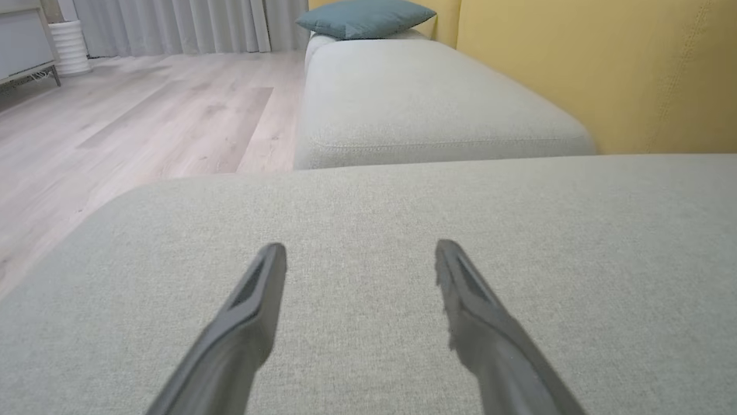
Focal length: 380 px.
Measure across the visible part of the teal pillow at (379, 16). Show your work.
Real size ~ 64.0 cm
Edges: (297, 20), (434, 15)
Size in pixels = sqrt((434 - 297)**2 + (20 - 15)**2) = 137 px
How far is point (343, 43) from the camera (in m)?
1.448
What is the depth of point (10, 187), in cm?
126.5
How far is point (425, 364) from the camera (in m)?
0.234
